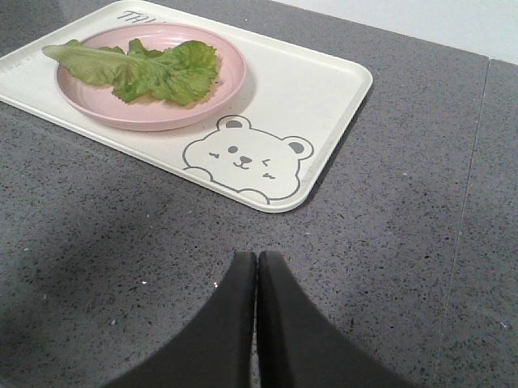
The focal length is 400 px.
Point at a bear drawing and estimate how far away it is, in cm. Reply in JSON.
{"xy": [256, 163], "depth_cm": 38.0}
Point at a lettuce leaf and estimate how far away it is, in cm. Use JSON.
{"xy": [176, 74], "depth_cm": 44.1}
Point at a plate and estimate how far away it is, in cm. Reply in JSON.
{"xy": [148, 113], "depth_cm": 41.2}
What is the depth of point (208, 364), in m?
0.06
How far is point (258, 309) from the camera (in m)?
0.10
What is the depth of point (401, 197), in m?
0.36
